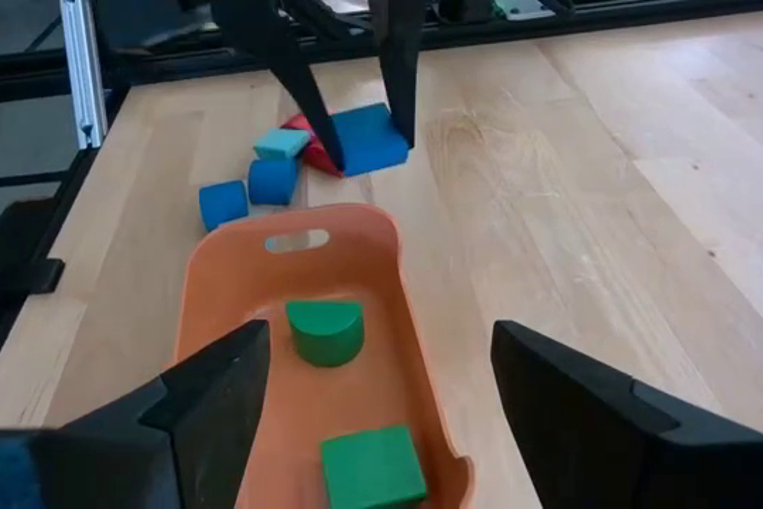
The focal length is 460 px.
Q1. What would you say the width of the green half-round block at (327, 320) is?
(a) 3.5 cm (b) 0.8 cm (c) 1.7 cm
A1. (a)

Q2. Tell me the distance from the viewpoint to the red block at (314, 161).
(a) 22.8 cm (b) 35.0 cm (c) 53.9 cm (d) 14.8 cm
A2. (b)

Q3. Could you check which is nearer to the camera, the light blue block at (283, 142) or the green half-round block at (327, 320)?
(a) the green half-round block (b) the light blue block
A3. (a)

